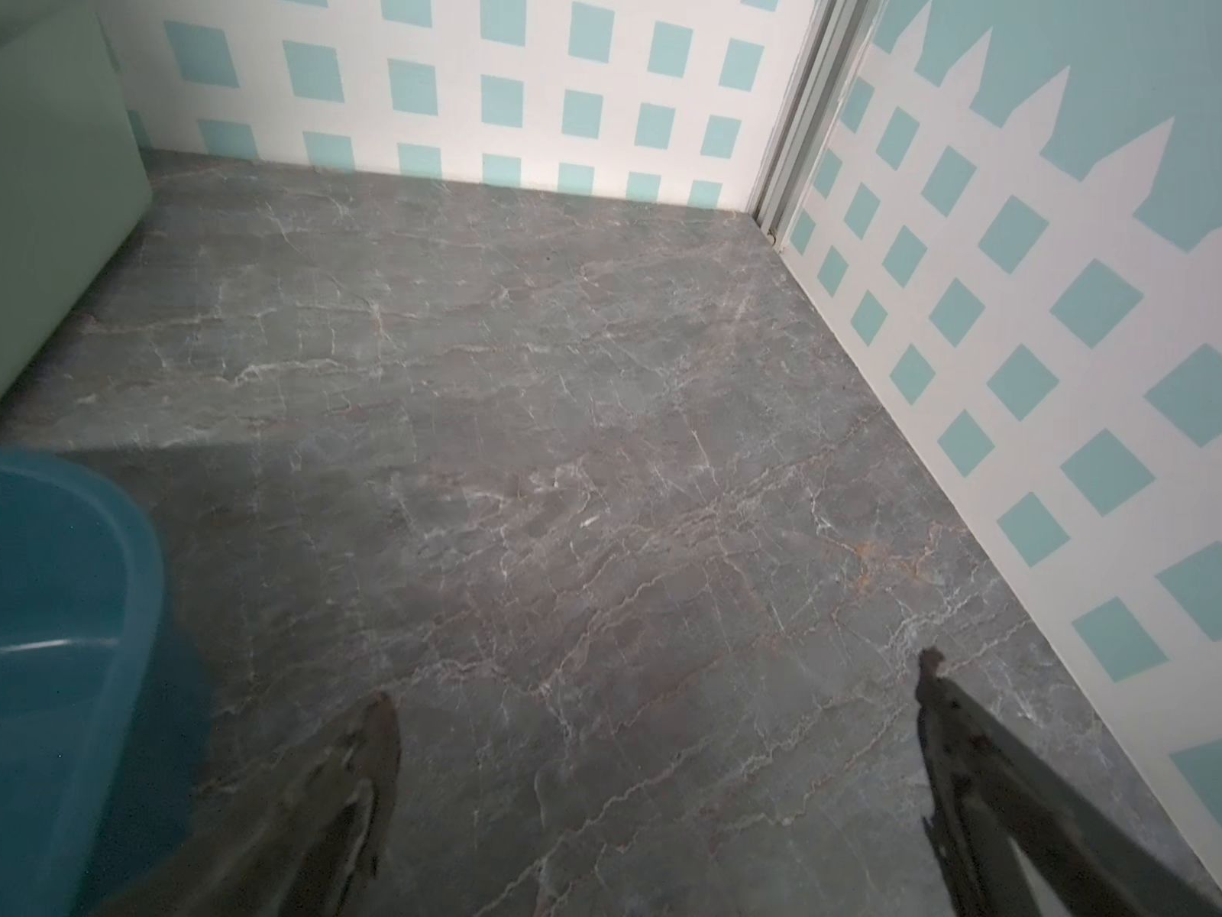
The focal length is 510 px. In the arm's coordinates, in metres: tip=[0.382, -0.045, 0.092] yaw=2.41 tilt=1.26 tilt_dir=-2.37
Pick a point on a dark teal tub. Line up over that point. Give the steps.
Dark teal tub: at (69, 695)
Spot straight below the gripper: (597, 837)
Gap right in the image ≈ -0.148 m
Gap up in the image ≈ 0.021 m
Image right, in the arm's axes = (cos(yaw), sin(yaw)) = (cos(2.41), sin(2.41)) = (-0.744, 0.668)
Image up, in the arm's axes = (-sin(yaw), cos(yaw)) = (-0.668, -0.744)
Move = gap right × image right + gap up × image up = -0.148 × (-0.744, 0.668) + 0.021 × (-0.668, -0.744) = (0.096, -0.114) m
New position = tip + move = (0.382, -0.045) + (0.096, -0.114) = (0.478, -0.159) m
Length of the move = √(0.096² + (-0.114)²) = 0.149 m
Lined up before the move (within 0.02 m)? 0.149 ≥ 0.02, so no
